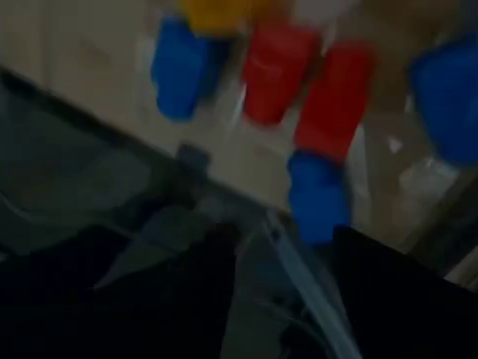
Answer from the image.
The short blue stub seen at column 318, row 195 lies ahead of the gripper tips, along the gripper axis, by 8.9 centimeters.
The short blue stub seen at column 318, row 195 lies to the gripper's right.
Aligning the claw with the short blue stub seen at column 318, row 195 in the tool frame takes 2.8 centimeters right and 2.4 centimeters down.
